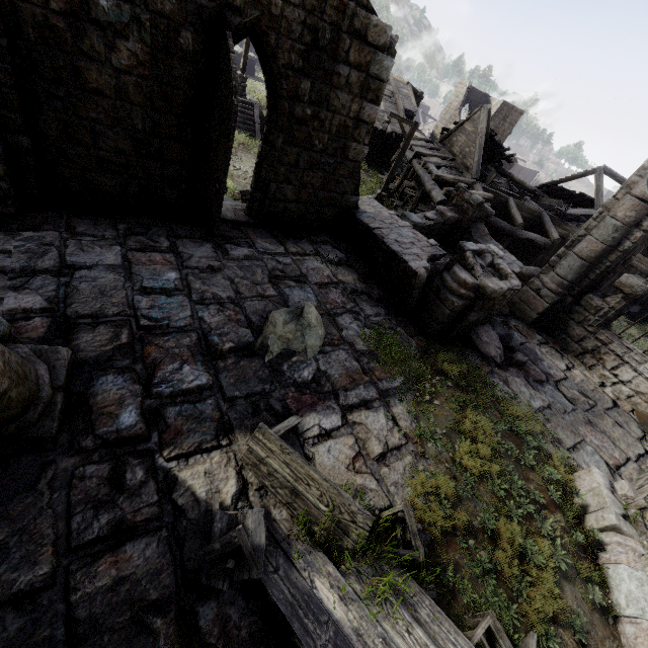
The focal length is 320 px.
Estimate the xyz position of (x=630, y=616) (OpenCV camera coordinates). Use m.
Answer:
(4.23, 4.03, 4.47)

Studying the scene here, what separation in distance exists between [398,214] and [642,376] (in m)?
13.6

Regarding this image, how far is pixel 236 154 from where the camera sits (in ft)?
56.9

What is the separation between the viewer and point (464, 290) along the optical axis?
24.3 feet

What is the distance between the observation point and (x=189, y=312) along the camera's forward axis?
19.2ft

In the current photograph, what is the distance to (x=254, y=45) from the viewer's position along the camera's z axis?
6.44 meters

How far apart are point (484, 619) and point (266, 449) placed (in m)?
3.10

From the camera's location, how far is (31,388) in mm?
3146

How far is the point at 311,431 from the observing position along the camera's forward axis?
5047 mm

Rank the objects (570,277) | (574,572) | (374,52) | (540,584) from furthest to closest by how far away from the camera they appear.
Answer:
1. (570,277)
2. (374,52)
3. (574,572)
4. (540,584)

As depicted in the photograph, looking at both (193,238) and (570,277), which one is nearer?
(193,238)

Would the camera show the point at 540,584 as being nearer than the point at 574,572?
Yes

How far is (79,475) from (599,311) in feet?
42.0

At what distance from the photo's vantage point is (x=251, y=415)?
4871mm

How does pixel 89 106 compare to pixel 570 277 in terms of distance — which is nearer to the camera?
pixel 89 106

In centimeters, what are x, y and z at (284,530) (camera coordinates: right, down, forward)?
(-48, 248, 391)

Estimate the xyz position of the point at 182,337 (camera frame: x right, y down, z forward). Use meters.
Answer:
(-2.35, 0.23, 5.40)

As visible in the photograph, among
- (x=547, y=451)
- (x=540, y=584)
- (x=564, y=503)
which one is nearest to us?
(x=540, y=584)

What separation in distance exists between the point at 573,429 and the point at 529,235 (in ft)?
42.9

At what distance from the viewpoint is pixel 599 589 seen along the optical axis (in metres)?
4.80

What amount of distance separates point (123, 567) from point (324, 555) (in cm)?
208

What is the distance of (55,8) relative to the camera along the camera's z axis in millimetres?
4875

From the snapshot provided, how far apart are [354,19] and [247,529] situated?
30.0 ft
